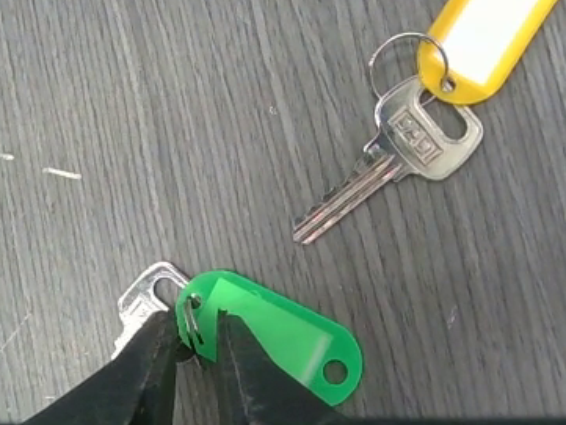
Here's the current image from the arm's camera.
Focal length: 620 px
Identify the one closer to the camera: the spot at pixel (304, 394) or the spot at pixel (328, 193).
Should be the spot at pixel (304, 394).
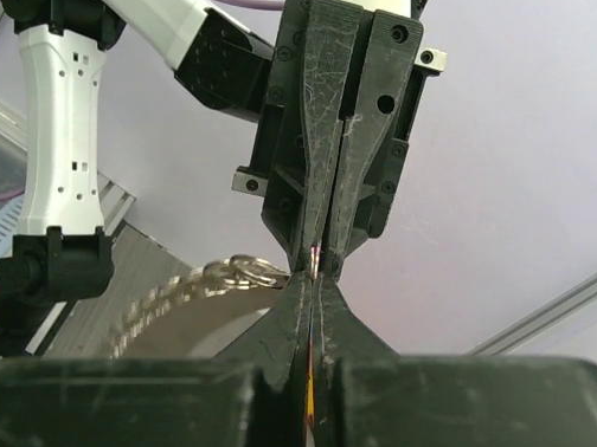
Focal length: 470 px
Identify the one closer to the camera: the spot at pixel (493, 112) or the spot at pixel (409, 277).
Should be the spot at pixel (493, 112).
